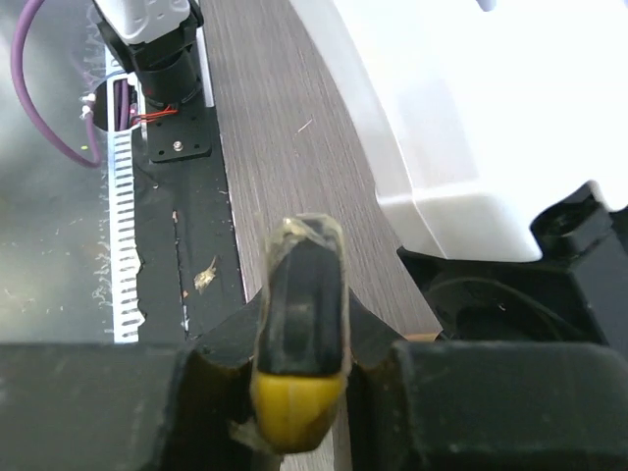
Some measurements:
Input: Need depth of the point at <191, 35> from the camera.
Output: 37.4 cm
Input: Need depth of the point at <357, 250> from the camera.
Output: 40.0 cm
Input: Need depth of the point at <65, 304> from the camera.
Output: 37.5 cm
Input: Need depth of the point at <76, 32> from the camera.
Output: 50.9 cm
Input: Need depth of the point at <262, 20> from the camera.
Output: 51.8 cm
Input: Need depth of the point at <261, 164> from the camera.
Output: 43.6 cm
